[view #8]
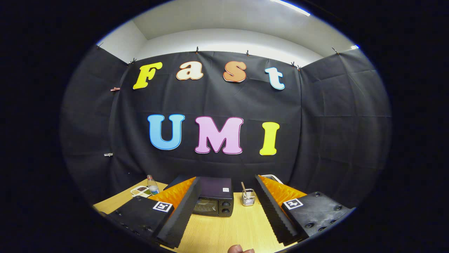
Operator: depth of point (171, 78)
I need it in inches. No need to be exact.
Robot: About 31 in from the camera.
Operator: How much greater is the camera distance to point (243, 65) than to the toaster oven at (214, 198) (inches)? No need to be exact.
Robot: Close to 17 in.
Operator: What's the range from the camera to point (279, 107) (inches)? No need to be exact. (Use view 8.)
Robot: Approximately 35 in.
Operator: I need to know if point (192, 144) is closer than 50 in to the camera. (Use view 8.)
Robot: yes
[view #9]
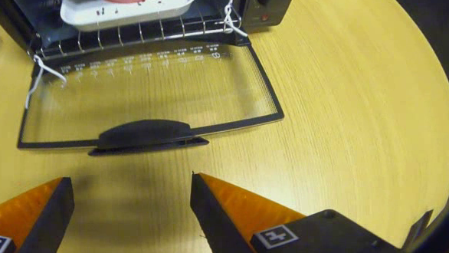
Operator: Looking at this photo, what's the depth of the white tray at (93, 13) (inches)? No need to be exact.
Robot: Estimated at 8 in.
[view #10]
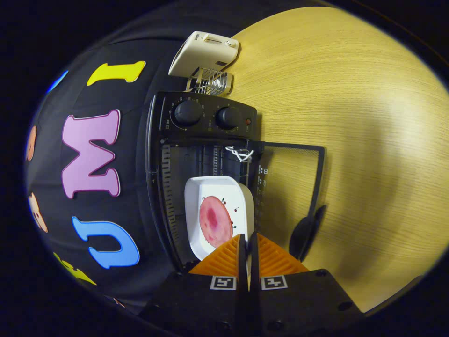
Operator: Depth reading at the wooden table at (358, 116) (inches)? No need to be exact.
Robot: Roughly 5 in.
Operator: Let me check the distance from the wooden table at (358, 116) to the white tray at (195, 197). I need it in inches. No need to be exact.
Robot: It comes to 11 in.
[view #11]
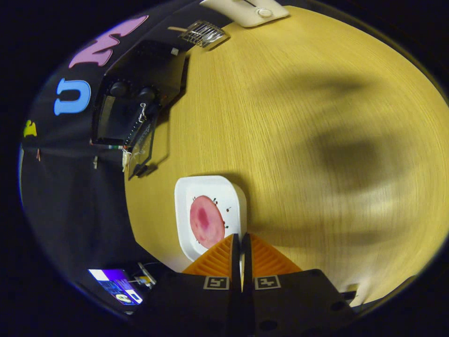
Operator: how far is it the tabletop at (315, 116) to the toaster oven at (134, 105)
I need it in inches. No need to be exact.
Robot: That's roughly 13 in.
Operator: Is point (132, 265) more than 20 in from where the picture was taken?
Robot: yes
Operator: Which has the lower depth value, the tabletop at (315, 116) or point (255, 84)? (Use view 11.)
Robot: The closer one is the tabletop at (315, 116).
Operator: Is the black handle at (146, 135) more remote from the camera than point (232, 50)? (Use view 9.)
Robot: no
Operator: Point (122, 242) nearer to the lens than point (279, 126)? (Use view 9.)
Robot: yes
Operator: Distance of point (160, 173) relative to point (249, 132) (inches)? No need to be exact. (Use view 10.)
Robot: Estimated: 6 in.
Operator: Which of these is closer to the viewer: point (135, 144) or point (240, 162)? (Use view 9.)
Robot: It looks like point (135, 144) is nearer.
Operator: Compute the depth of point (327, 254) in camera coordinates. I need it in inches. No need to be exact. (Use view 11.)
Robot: Around 4 in.
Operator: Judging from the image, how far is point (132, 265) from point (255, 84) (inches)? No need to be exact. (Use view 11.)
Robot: Roughly 59 in in a straight line.
